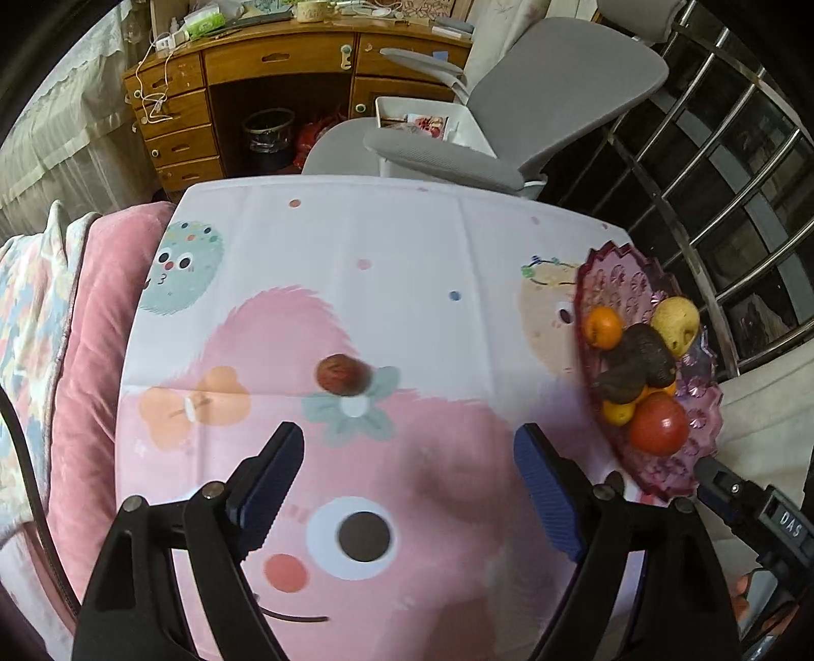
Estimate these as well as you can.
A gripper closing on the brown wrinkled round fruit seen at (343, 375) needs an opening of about 3cm.
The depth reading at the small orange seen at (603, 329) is 24cm.
